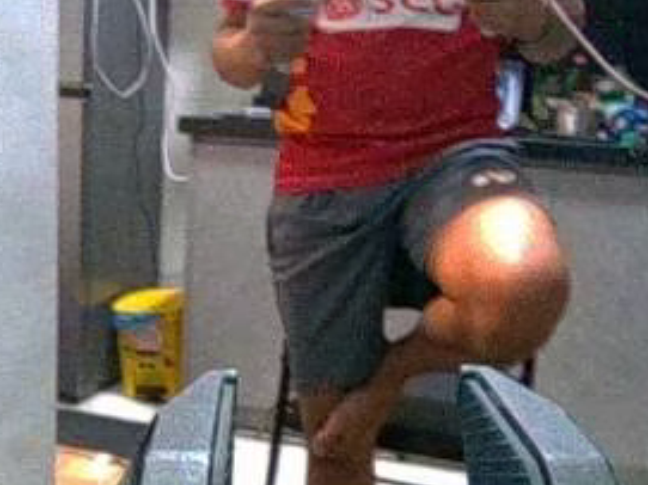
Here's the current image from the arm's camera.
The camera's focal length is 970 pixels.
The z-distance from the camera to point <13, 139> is 108.4 centimeters.
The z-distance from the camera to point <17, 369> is 113.0 centimeters.
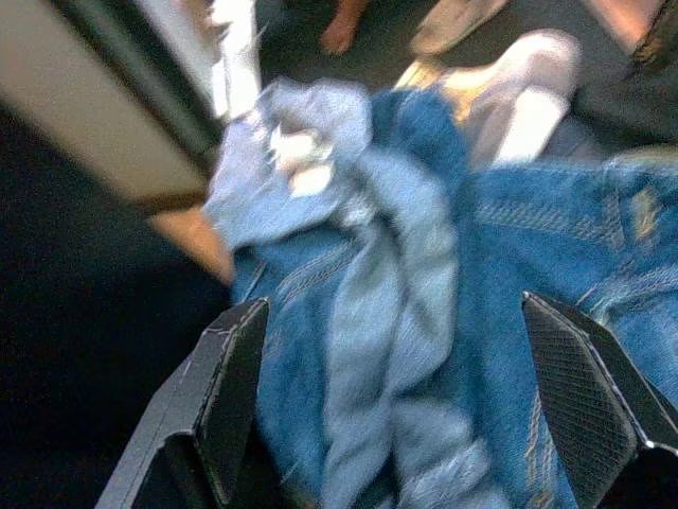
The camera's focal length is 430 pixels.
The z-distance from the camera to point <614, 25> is 87.9 centimeters.
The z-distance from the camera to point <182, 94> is 87.6 centimeters.
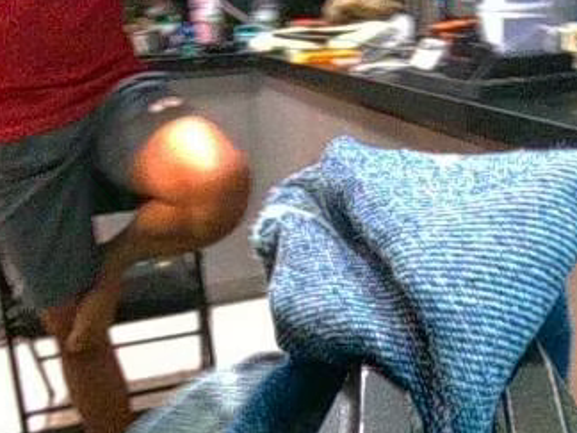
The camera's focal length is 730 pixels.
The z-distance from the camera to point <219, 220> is 102.8 centimeters.
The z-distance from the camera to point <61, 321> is 118.3 centimeters.
